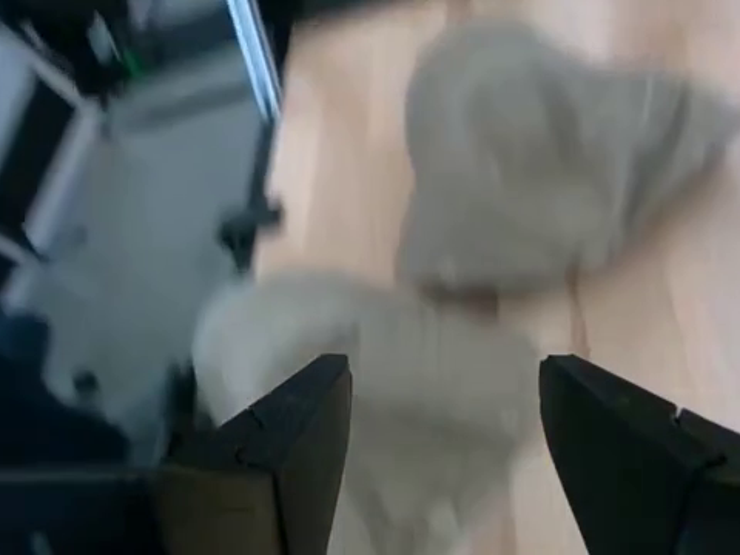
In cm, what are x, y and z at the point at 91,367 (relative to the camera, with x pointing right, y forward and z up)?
(-89.7, 164.6, -29.2)

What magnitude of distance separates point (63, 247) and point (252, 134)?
1911 millimetres

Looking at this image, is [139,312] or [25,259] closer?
[139,312]

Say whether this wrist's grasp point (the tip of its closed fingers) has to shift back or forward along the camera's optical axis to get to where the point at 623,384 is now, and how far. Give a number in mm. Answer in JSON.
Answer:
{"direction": "back", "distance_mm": 25}

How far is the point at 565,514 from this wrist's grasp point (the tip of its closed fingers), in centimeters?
17.8

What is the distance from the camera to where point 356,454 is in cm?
26.9

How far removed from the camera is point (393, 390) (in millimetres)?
247

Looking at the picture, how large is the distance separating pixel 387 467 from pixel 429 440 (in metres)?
0.031

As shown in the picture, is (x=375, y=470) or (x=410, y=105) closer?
(x=375, y=470)

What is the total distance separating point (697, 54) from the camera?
32.3cm

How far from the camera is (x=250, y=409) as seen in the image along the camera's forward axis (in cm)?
7.5

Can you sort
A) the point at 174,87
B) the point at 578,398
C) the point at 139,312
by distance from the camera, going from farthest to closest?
the point at 139,312 → the point at 174,87 → the point at 578,398

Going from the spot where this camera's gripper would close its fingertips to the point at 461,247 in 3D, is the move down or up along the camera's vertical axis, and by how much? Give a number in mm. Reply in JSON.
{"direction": "up", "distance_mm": 35}

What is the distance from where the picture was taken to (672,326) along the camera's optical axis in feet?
0.832

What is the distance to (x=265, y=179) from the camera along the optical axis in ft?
1.430

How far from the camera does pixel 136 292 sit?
173.5 cm

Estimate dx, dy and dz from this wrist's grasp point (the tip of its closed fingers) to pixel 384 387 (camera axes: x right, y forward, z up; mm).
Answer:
(-8, 141, -36)

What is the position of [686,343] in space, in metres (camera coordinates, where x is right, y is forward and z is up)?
(0.163, 0.247, -0.034)

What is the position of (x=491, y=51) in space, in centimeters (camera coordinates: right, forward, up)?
(7.8, 31.6, 14.5)

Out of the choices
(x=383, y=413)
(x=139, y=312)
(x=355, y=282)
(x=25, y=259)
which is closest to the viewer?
(x=383, y=413)

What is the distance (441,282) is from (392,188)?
0.123m

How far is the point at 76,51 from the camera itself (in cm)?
55.8

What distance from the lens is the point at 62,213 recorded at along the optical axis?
215.7 cm

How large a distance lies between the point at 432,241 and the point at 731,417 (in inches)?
6.63

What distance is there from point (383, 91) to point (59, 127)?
7.423 feet

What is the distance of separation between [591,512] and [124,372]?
1719 mm
